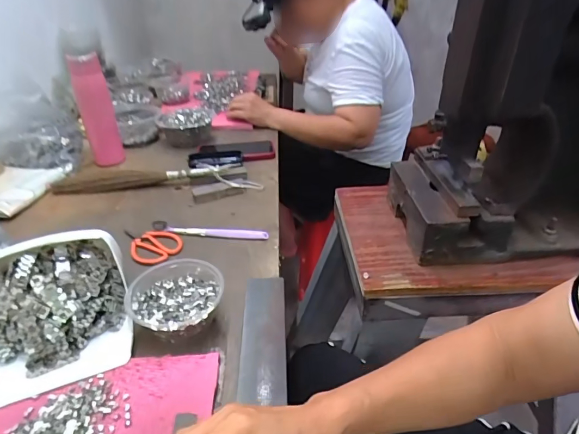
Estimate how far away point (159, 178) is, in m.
0.725
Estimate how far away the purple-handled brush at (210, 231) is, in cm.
61.0
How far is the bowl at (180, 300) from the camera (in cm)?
45.0
